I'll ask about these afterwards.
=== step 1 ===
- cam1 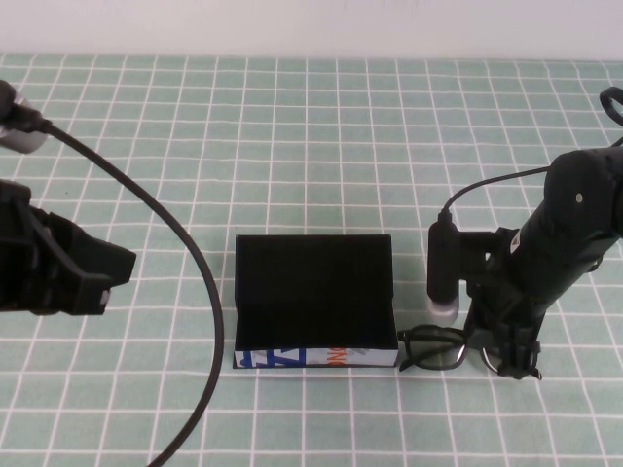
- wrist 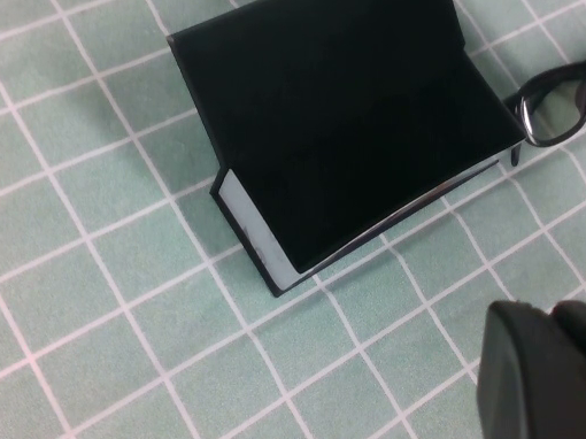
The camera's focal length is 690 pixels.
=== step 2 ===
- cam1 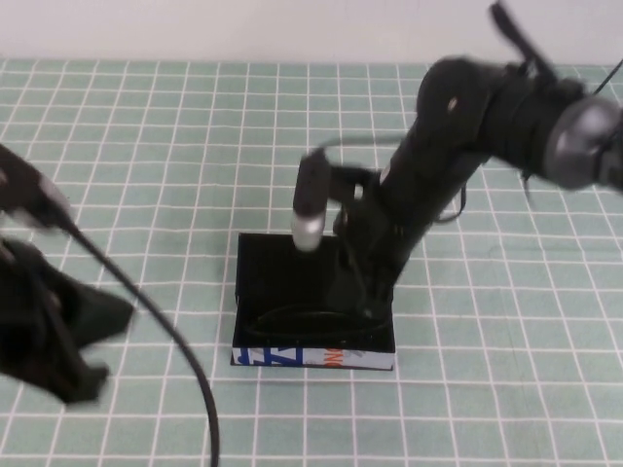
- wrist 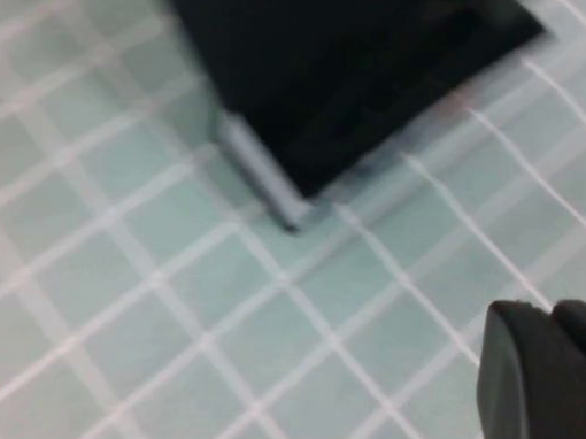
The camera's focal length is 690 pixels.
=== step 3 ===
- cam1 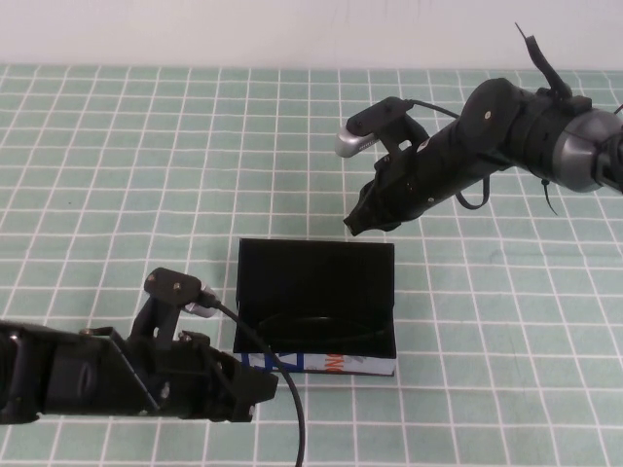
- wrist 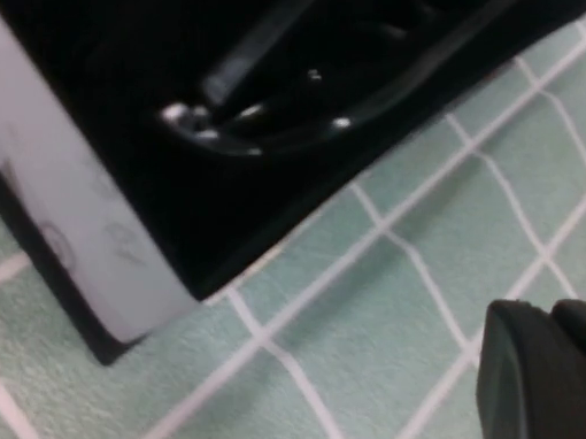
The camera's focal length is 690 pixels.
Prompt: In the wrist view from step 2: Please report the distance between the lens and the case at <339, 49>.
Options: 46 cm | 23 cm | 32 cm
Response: 32 cm

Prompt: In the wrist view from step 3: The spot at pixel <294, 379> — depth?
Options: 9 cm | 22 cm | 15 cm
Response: 15 cm

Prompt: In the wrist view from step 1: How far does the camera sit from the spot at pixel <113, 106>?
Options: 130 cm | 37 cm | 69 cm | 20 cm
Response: 37 cm

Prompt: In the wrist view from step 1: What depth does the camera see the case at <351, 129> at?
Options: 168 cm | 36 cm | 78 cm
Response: 36 cm

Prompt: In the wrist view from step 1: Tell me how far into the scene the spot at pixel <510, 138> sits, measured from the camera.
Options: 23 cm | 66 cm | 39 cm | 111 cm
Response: 39 cm

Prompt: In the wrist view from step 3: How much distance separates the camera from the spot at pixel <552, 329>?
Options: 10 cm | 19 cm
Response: 10 cm

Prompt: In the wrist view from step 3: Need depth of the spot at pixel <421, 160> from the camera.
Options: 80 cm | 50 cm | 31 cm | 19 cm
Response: 19 cm

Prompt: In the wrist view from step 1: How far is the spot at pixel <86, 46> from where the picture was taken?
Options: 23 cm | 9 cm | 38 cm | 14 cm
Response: 38 cm

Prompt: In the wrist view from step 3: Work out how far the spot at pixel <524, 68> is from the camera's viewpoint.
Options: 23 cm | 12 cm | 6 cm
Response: 23 cm

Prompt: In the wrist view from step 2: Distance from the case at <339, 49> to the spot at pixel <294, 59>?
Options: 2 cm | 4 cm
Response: 2 cm

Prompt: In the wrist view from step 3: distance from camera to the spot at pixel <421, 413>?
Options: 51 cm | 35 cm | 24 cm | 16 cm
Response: 16 cm

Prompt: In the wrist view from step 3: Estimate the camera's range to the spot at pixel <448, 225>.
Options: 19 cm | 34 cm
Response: 19 cm

